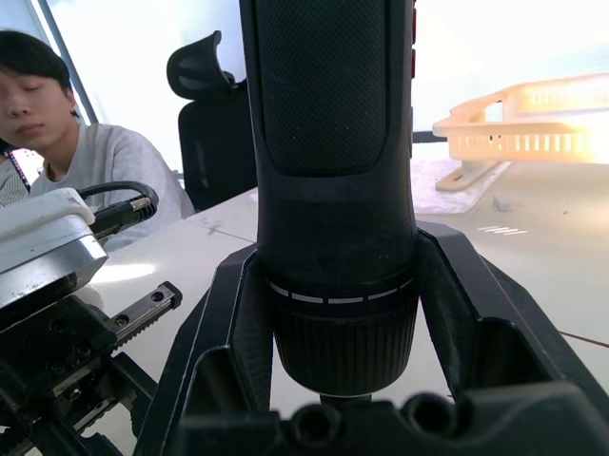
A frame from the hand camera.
Q1. farther from camera: the surface at (528, 317) or the surface at (221, 269)?
A1. surface at (221, 269)

Q2. Can you tell if the surface at (60, 360) is closer to the camera than the surface at (499, 278)?
A2. No

Q3. Which one's nearer, the surface at (64, 340) or the surface at (265, 119)?
A3. surface at (265, 119)

